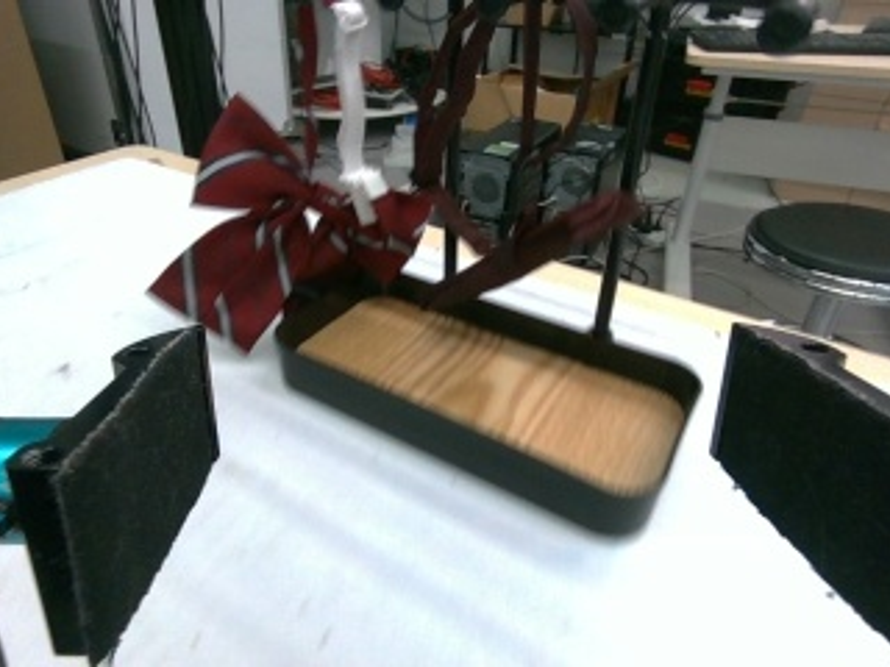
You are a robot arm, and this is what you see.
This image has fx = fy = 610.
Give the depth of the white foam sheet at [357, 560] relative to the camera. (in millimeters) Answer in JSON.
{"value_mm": 237}

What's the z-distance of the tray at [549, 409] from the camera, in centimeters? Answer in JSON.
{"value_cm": 29.5}

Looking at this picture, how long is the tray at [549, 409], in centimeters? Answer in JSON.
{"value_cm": 20.4}

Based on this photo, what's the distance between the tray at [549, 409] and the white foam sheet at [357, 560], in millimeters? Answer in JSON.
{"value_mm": 119}

